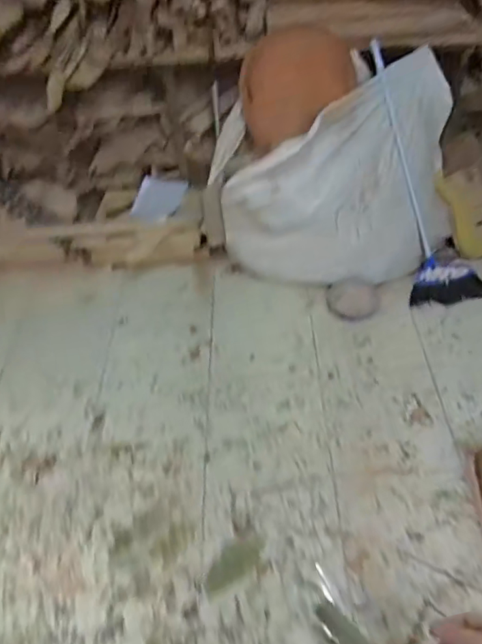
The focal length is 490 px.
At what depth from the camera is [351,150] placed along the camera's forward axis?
5.589ft

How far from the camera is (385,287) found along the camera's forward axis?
6.098 ft

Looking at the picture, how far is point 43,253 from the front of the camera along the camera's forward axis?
2104 millimetres

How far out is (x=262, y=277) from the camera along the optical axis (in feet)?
6.358

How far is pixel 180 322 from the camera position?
76.34 inches

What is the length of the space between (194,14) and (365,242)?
1007mm

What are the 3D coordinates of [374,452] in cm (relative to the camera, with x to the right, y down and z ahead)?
(41.8, 40.8, 153.0)

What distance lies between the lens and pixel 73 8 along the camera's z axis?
1.663 meters

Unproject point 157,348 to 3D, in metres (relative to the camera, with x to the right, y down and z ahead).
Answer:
(-0.316, 0.100, 1.868)

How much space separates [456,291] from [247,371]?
2.924 feet

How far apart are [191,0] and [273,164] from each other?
65.4cm

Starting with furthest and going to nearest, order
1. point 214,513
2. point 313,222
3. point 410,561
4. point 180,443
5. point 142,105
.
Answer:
point 142,105 > point 313,222 > point 180,443 > point 214,513 > point 410,561

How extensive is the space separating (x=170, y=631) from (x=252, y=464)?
48.4cm

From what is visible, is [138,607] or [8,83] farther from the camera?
[8,83]

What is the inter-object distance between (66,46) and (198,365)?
1168 millimetres

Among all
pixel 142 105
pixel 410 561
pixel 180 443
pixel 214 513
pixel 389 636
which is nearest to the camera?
pixel 389 636

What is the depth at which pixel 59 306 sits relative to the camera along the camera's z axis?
2.035 m

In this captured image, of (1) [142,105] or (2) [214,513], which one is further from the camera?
(1) [142,105]

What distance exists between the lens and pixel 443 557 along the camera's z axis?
131.7cm

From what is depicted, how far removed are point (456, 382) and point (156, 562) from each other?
1.107 metres

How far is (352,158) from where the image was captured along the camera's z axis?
67.47 inches

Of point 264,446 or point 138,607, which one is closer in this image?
point 138,607

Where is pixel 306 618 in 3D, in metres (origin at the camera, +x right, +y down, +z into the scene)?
(0.165, 0.746, 1.236)
